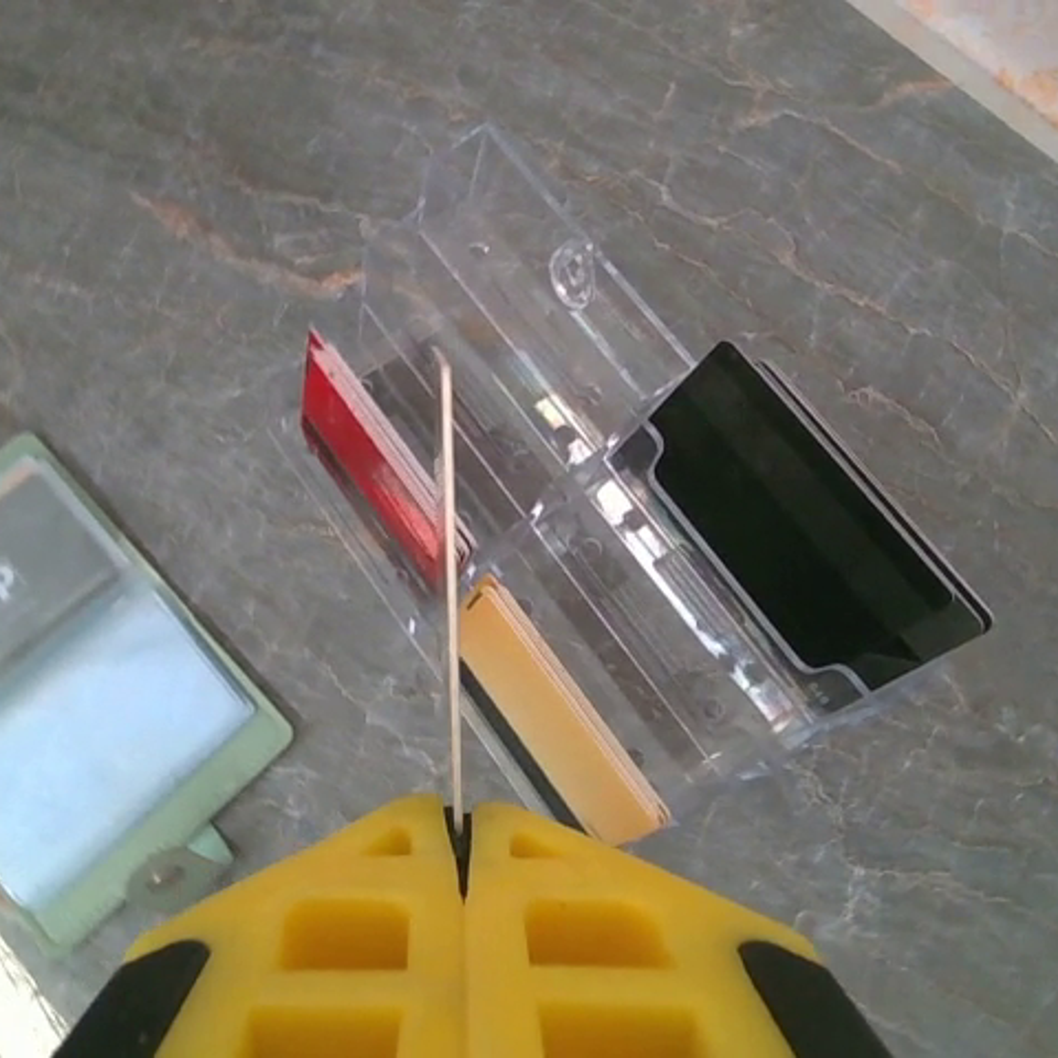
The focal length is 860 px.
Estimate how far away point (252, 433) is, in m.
0.334
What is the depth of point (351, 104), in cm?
38.0
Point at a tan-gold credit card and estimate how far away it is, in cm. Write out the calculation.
Position in the image: (508, 655)
Edge pixels: (466, 602), (638, 837)
Size in pixels = √((638 - 466)² + (837 - 602)²) = 291 px
Real size ≈ 8.7 cm
Distance from the camera = focal length · real size / size in pixels = 860 · 8.7 / 291 = 25.7 cm
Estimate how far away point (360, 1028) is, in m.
0.057
